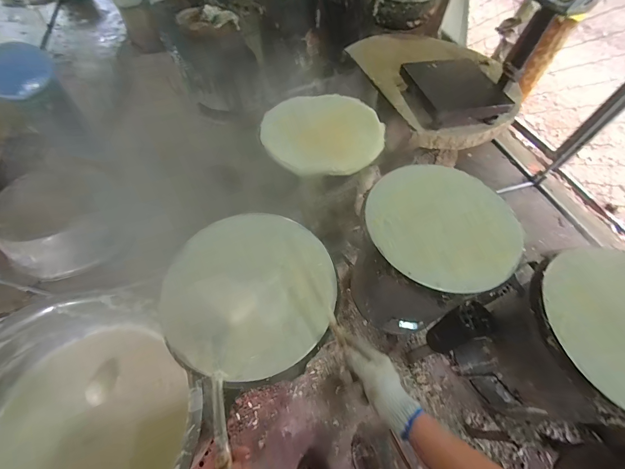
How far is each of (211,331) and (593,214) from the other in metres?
2.476

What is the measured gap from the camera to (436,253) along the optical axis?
69.3 cm

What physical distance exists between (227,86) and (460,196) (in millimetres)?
1909

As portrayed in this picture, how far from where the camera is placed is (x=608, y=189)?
6.714 feet

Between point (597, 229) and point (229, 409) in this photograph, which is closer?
point (229, 409)

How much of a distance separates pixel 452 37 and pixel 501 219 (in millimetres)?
2198

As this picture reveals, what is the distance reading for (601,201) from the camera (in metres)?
2.011

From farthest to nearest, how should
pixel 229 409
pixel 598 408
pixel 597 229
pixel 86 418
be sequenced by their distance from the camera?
pixel 597 229 > pixel 229 409 > pixel 86 418 > pixel 598 408

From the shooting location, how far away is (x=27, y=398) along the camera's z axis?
2.378 ft

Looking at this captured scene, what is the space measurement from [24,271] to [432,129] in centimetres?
185.4

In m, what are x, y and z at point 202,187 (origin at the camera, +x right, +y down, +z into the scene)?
(-0.898, -0.388, 2.331)

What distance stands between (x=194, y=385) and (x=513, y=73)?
1479 mm

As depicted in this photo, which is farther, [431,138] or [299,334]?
[431,138]

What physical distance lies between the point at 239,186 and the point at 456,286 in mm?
2115

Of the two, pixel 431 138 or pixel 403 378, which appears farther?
pixel 403 378

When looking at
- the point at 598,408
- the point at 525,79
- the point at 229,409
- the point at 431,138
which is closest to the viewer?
the point at 598,408

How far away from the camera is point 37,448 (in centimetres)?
69.5

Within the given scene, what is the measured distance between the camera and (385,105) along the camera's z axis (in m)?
1.350

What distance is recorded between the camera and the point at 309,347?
598mm

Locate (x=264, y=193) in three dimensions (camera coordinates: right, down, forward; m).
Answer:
(-0.419, -0.355, 2.498)

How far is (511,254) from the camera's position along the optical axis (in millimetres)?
689

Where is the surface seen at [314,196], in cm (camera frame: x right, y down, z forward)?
(0.6, -15.1, 112.0)

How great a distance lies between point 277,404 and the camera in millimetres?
1214
